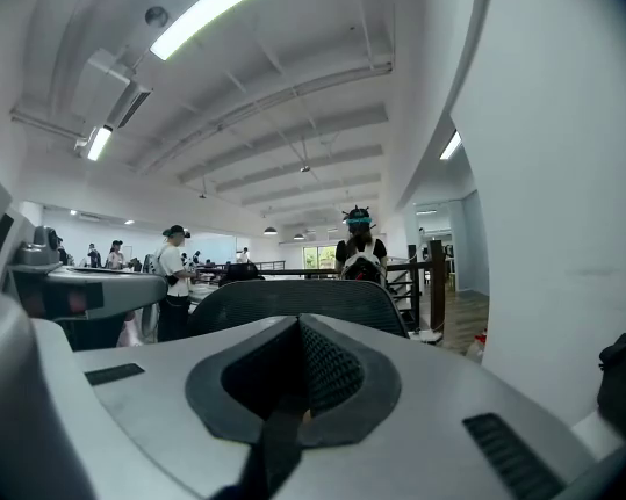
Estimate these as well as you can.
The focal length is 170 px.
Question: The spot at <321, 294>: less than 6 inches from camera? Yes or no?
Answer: No.

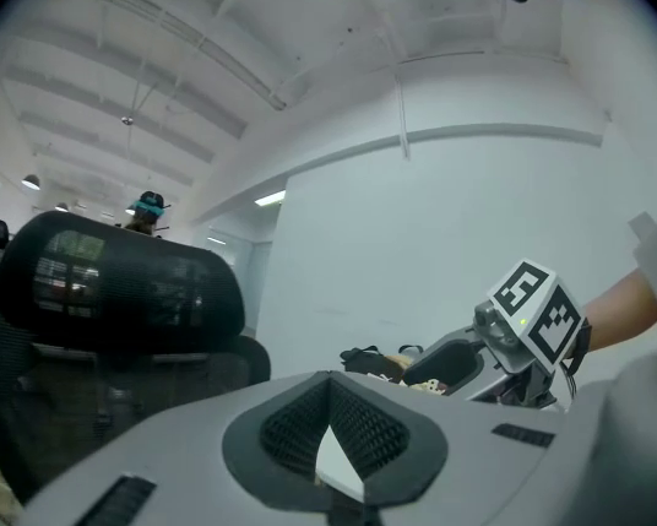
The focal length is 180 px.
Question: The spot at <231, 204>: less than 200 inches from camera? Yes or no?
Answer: Yes.

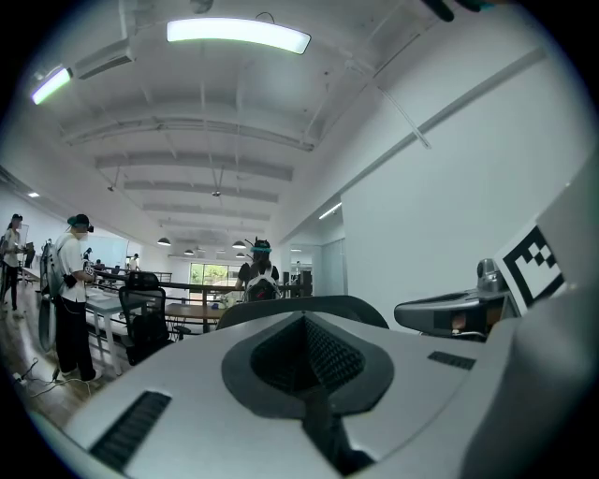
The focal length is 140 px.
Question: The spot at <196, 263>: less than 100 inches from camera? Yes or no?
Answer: No.

